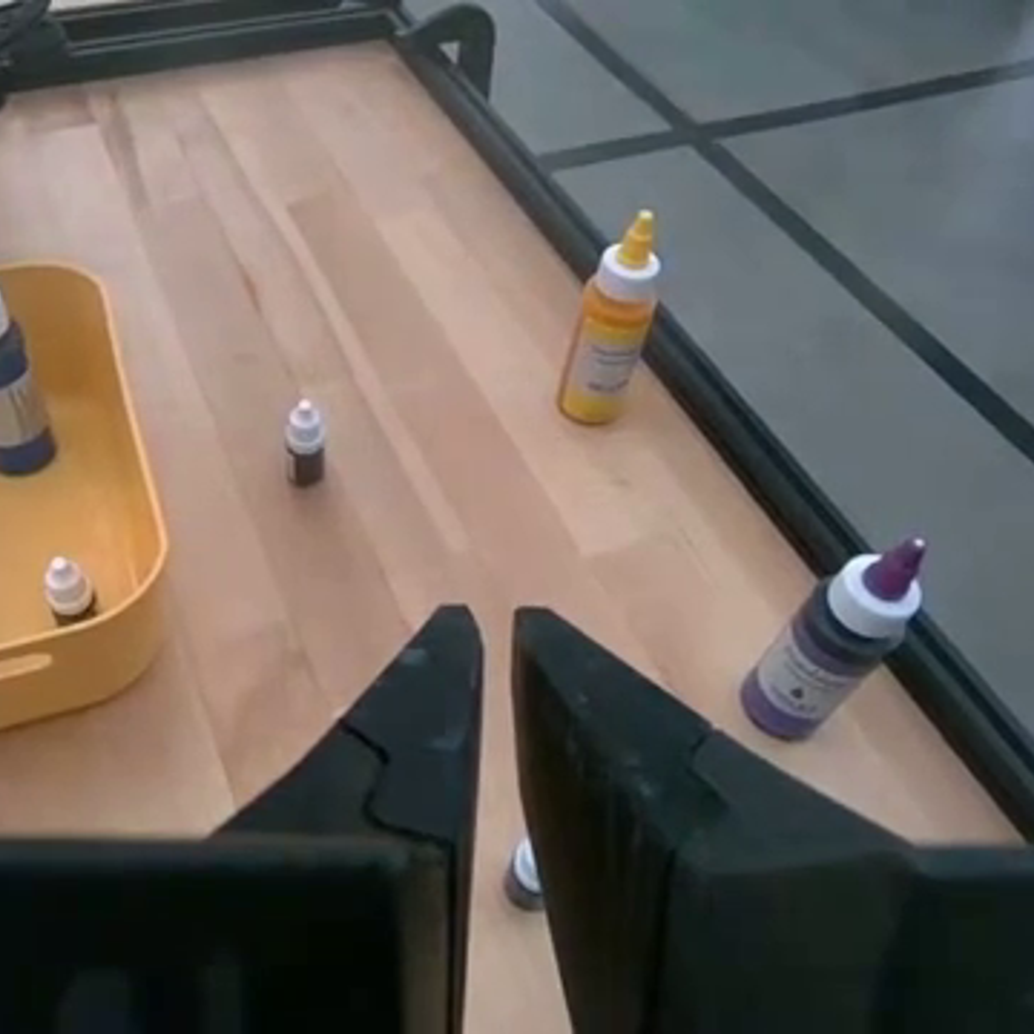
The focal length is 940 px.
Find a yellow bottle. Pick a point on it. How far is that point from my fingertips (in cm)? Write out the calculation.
Where the fingertips would meet: pixel (484, 675), depth ≈ 10.9 cm
Yellow bottle: pixel (618, 291), depth ≈ 43.7 cm
Ahead = object depth - fingertip depth = 43.7 - 10.9 = 32.8 cm
Right of the fingertips ≈ 9.5 cm
Down from the fingertips ≈ -12.3 cm
Distance = sqrt(ahead^2 + right^2 + down^2) = sqrt(32.8^2 + 9.5^2 + (-12.3)^2) = 36.3 cm
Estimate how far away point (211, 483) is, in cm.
45.9
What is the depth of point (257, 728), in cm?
38.1
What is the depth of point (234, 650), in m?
0.403
